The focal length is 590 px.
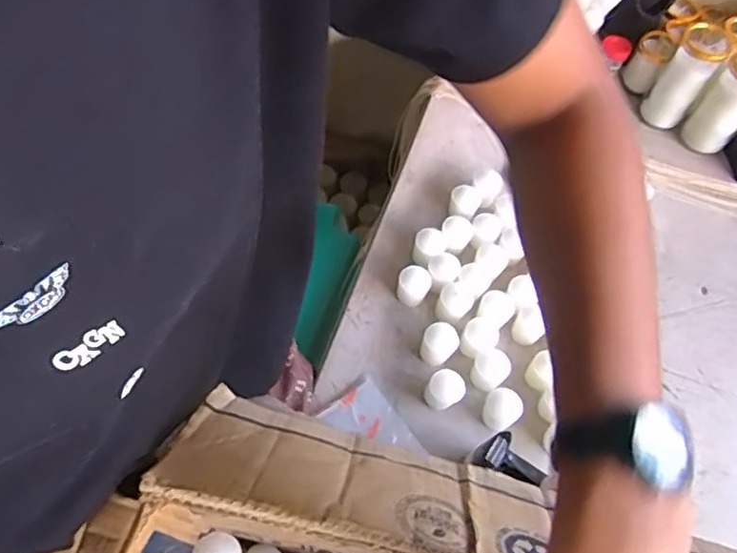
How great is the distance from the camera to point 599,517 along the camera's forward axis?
8.47 inches

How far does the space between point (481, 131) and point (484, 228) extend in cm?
18.6

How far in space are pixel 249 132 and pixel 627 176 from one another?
180 mm

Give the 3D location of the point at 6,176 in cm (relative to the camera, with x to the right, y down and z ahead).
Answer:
(-10.3, -2.8, 17.0)

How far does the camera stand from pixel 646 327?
0.253 m

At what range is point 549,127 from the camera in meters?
0.323

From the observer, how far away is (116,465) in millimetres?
315

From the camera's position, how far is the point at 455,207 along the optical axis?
77.8 cm

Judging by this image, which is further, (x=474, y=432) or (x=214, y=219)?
(x=474, y=432)

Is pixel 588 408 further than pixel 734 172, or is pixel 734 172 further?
pixel 734 172

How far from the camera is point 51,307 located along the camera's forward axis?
8.10 inches

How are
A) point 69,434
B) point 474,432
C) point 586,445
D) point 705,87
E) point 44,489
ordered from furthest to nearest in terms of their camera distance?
point 705,87
point 474,432
point 44,489
point 69,434
point 586,445

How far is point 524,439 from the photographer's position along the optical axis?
2.214 ft

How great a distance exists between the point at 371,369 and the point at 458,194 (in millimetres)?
264

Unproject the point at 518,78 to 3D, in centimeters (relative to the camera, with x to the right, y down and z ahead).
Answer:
(8.3, -10.9, 32.9)

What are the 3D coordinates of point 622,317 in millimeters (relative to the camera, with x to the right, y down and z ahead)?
(110, 18, 255)

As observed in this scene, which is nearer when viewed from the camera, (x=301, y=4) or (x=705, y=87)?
(x=301, y=4)

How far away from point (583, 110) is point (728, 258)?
675 millimetres

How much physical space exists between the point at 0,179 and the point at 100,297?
6.0 cm

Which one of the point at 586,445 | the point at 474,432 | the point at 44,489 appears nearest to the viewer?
the point at 586,445

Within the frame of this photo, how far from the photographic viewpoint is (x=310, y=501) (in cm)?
32.1

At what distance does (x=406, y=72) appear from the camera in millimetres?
1192

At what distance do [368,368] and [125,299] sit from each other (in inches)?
18.93
